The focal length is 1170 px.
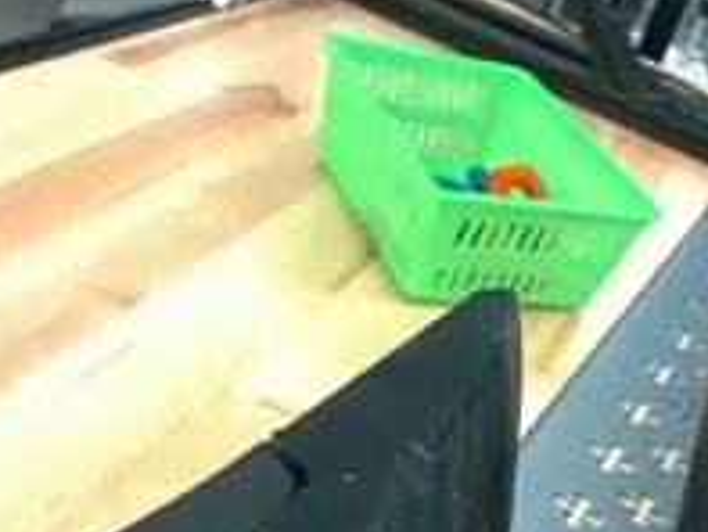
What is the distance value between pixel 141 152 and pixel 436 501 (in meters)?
0.462

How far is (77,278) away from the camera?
1.426 feet

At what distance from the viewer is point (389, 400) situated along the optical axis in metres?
0.085

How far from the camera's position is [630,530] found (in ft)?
0.550

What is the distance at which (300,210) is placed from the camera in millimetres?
521

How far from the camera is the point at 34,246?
444 millimetres

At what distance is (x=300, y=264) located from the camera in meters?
0.483

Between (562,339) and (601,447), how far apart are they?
0.306m

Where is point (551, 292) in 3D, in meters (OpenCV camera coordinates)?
(0.084, 0.012, 0.496)

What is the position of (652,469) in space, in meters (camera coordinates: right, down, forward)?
(0.047, 0.032, 0.182)

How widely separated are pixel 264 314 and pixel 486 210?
0.295 feet

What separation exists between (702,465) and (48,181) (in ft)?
1.248

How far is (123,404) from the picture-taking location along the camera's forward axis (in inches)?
15.23

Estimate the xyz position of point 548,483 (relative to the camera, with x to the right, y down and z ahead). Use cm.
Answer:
(2.9, 3.2, 17.3)

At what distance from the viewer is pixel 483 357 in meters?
0.092

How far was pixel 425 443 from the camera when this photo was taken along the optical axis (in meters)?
0.078

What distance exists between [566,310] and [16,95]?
25.1cm
